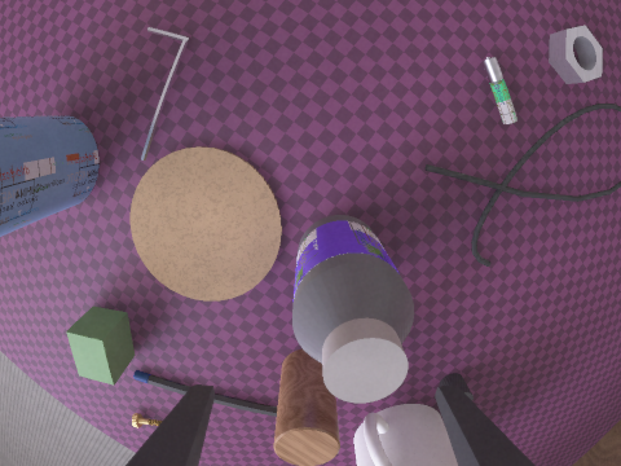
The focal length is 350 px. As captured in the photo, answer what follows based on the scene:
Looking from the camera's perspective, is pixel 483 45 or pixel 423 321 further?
pixel 423 321

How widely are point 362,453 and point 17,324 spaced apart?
1.126ft

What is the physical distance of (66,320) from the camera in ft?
0.798

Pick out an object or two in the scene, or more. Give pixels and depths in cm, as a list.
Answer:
- coaster [206, 224]: 21.6 cm
- pencil [219, 396]: 25.6 cm
- hex key [167, 83]: 19.0 cm
- bottle [351, 310]: 12.5 cm
- mug [404, 438]: 23.0 cm
- battery [500, 91]: 18.6 cm

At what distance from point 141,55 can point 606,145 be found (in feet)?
1.152

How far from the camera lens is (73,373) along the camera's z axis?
261 mm

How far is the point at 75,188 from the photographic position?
0.596 ft

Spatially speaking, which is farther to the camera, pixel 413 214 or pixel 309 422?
pixel 413 214

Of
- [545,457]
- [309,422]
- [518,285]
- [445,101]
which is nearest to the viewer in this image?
[309,422]

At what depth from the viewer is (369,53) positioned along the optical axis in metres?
0.190

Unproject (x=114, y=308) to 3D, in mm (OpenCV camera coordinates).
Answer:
(-154, 60, 239)

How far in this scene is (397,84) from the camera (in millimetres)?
195

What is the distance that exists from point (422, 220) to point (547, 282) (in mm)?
130

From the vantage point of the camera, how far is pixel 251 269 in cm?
22.5

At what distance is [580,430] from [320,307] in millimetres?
444

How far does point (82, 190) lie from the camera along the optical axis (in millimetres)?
192

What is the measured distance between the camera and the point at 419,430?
0.773 feet

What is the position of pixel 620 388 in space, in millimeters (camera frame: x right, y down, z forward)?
(394, 196, 284)
